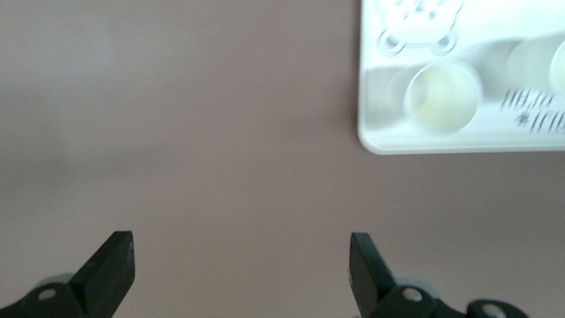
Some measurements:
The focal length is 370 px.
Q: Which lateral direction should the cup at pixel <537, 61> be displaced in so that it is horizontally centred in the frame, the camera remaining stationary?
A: Left.
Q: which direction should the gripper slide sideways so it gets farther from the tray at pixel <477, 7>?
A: Left.
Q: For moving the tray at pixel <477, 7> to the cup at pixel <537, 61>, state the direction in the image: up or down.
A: Down.
